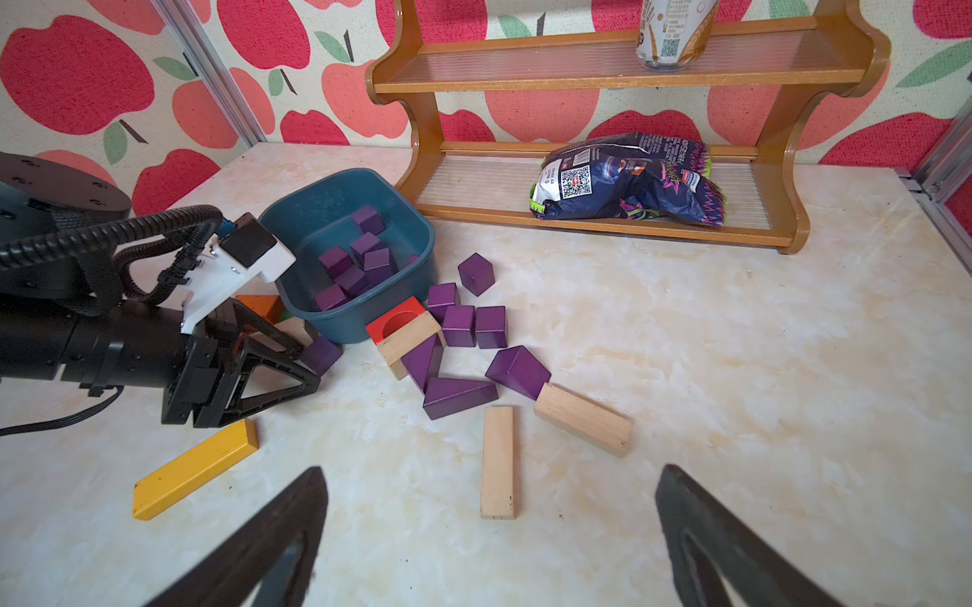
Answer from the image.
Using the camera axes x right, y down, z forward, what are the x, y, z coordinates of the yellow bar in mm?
-250, 139, 289
